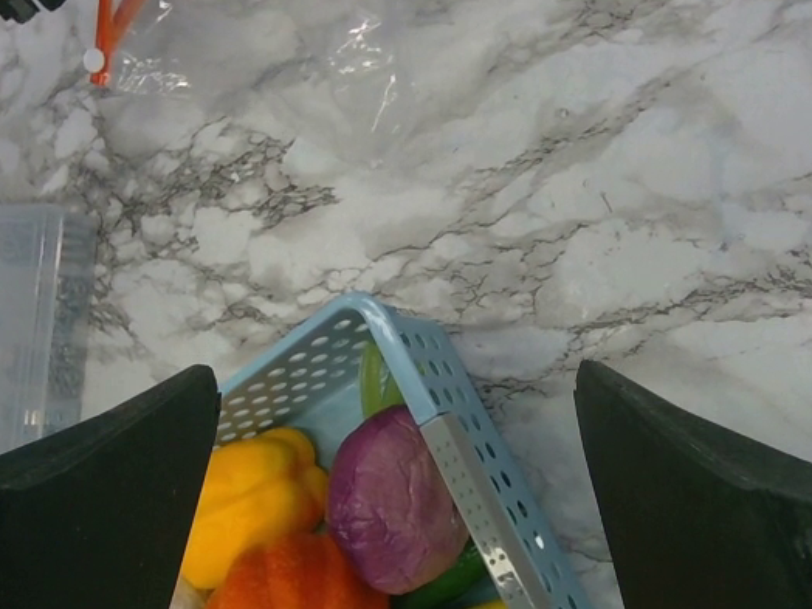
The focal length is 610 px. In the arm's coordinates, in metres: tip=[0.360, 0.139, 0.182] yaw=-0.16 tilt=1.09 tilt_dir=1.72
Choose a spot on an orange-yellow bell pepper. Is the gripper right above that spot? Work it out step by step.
Orange-yellow bell pepper: pixel (265, 485)
Where the gripper would land: (580, 376)
Error right in the picture ≈ -0.148 m
Error up in the picture ≈ -0.054 m
Picture right, in the arm's axes = (cos(yaw), sin(yaw)) = (cos(-0.16), sin(-0.16)) = (0.987, -0.159)
Picture up, in the arm's axes = (-sin(yaw), cos(yaw)) = (0.159, 0.987)
Move = error right × picture right + error up × picture up = -0.148 × (0.987, -0.159) + (-0.054) × (0.159, 0.987) = (-0.155, -0.030) m
Target = tip + move = (0.360, 0.139) + (-0.155, -0.030) = (0.205, 0.109) m
Length of the move = √((-0.155)² + (-0.030)²) = 0.158 m
Lined up (within 0.02 m)? 0.158 ≥ 0.02, so no
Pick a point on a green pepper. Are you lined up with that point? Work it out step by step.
Green pepper: pixel (417, 606)
Where the gripper would land: (580, 376)
Error right in the picture ≈ -0.072 m
Error up in the picture ≈ -0.107 m
Picture right, in the arm's axes = (cos(yaw), sin(yaw)) = (cos(-0.16), sin(-0.16)) = (0.987, -0.159)
Picture up, in the arm's axes = (-sin(yaw), cos(yaw)) = (0.159, 0.987)
Move = error right × picture right + error up × picture up = -0.072 × (0.987, -0.159) + (-0.107) × (0.159, 0.987) = (-0.088, -0.094) m
Target = tip + move = (0.360, 0.139) + (-0.088, -0.094) = (0.272, 0.045) m
Length of the move = √((-0.088)² + (-0.094)²) = 0.129 m
Lined up (within 0.02 m)? 0.129 ≥ 0.02, so no
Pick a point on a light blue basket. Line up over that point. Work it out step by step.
Light blue basket: pixel (299, 385)
Where the gripper would land: (580, 376)
Error right in the picture ≈ -0.138 m
Error up in the picture ≈ -0.003 m
Picture right, in the arm's axes = (cos(yaw), sin(yaw)) = (cos(-0.16), sin(-0.16)) = (0.987, -0.159)
Picture up, in the arm's axes = (-sin(yaw), cos(yaw)) = (0.159, 0.987)
Move = error right × picture right + error up × picture up = -0.138 × (0.987, -0.159) + (-0.003) × (0.159, 0.987) = (-0.137, 0.019) m
Target = tip + move = (0.360, 0.139) + (-0.137, 0.019) = (0.223, 0.158) m
Length of the move = √((-0.137)² + 0.019²) = 0.138 m
Lined up before moving (within 0.02 m)? 0.138 ≥ 0.02, so no
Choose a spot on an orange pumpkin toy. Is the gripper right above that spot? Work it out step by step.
Orange pumpkin toy: pixel (293, 603)
Where the gripper would land: (580, 376)
Error right in the picture ≈ -0.093 m
Error up in the picture ≈ -0.090 m
Picture right, in the arm's axes = (cos(yaw), sin(yaw)) = (cos(-0.16), sin(-0.16)) = (0.987, -0.159)
Picture up, in the arm's axes = (-sin(yaw), cos(yaw)) = (0.159, 0.987)
Move = error right × picture right + error up × picture up = -0.093 × (0.987, -0.159) + (-0.090) × (0.159, 0.987) = (-0.106, -0.074) m
Target = tip + move = (0.360, 0.139) + (-0.106, -0.074) = (0.254, 0.065) m
Length of the move = √((-0.106)² + (-0.074)²) = 0.129 m
Lined up (within 0.02 m)? 0.129 ≥ 0.02, so no
